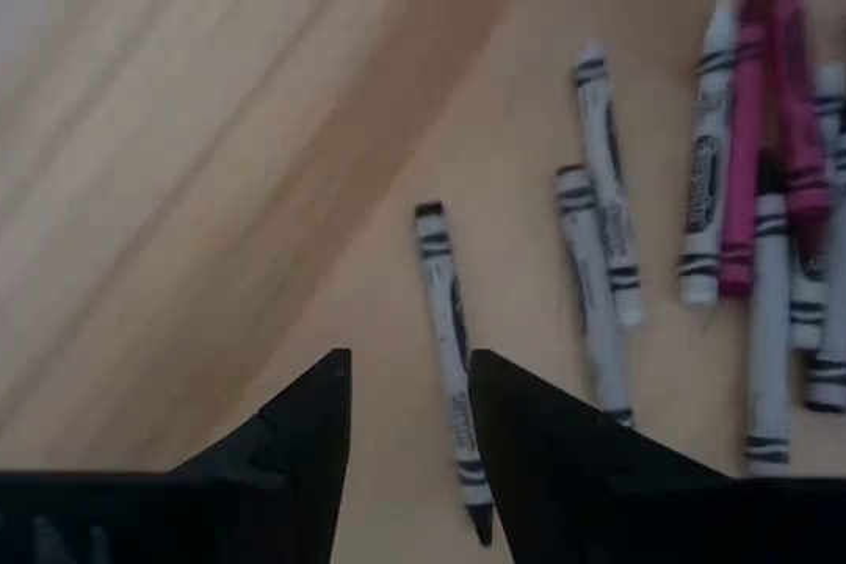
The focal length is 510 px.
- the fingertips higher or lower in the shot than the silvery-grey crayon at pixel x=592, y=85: lower
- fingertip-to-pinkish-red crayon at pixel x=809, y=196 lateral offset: 0.11 meters to the right
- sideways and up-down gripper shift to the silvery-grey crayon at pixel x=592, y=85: 0.05 meters to the right, 0.06 meters up
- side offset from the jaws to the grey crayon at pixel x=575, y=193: 0.05 meters to the right
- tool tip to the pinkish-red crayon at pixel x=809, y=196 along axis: 0.04 meters
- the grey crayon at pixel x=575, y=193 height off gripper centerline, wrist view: 0.03 meters up
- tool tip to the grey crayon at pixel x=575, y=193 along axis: 0.05 meters
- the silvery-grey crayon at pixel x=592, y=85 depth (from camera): 0.15 meters
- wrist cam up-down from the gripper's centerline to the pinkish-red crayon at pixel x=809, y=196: 0.03 meters up
